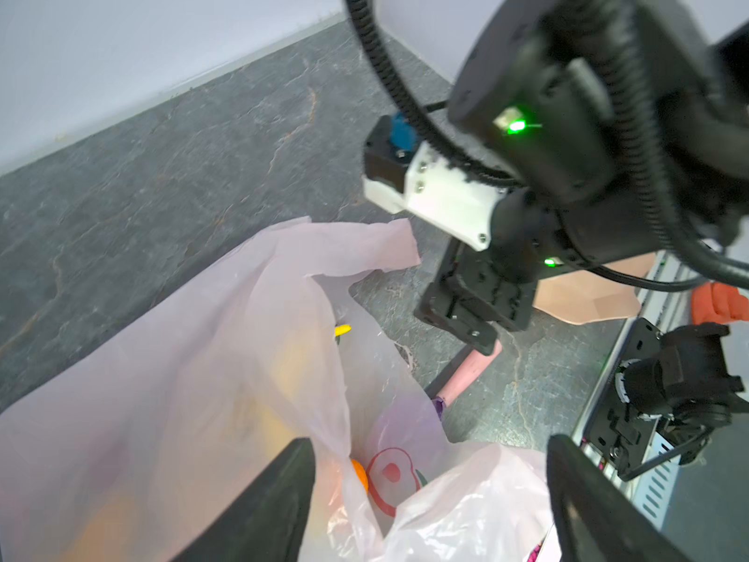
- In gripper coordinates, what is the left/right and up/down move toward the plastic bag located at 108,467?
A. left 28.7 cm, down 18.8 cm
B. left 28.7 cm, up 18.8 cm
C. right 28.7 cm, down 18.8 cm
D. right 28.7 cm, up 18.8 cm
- A. left 28.7 cm, down 18.8 cm
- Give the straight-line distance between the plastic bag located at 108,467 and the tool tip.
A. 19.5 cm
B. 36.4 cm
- B. 36.4 cm
